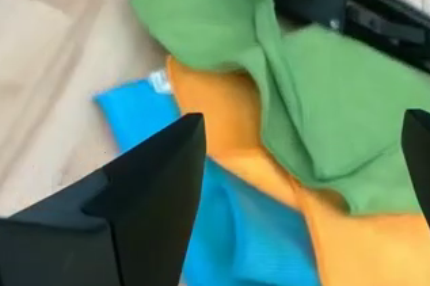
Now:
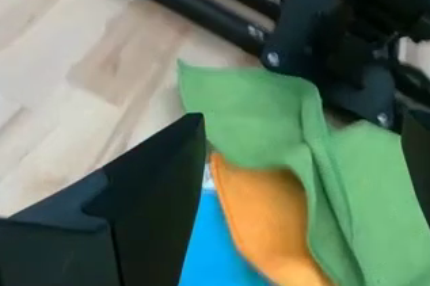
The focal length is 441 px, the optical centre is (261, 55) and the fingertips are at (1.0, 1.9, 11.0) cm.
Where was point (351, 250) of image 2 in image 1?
[302, 140]
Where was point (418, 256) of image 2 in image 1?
[363, 147]
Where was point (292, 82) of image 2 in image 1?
out of view
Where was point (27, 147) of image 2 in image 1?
out of view
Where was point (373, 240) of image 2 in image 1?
[323, 130]
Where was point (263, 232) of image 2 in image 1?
[219, 127]
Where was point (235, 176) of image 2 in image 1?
[189, 77]
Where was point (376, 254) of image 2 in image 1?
[325, 142]
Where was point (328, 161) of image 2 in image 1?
[281, 62]
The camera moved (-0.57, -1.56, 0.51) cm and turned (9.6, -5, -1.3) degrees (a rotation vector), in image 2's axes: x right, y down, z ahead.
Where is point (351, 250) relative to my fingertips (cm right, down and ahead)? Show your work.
In image 1: (302, 140)
Lens distortion: small, but there's too little parallax to triangulate reliably
Depth: about 26.3 cm
Right of the camera = (x - centre x) * depth / focal length = (351 - 261) * 26.3 / 441 = 5.4 cm
Down from the camera = (y - centre y) * depth / focal length = (250 - 55) * 26.3 / 441 = 11.6 cm
From the fingertips = (right, down, depth) - fingertips = (5.4, 11.6, 26.3) - (1.0, 1.9, 11.0) = (4.4, 9.7, 15.3) cm
If I closed now, would that point be between the fingertips? no
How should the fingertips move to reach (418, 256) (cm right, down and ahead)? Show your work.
In image 1: (363, 147)
Lens distortion: small, but there's too little parallax to triangulate reliably
Depth: about 28.1 cm
Right of the camera: about 10.1 cm
Down from the camera: about 13.0 cm
From the fingertips = (right, down, depth) - fingertips = (10.1, 13.0, 28.1) - (1.0, 1.9, 11.0) = (9.1, 11.1, 17.1) cm
If I closed now, would that point be between the fingertips? no
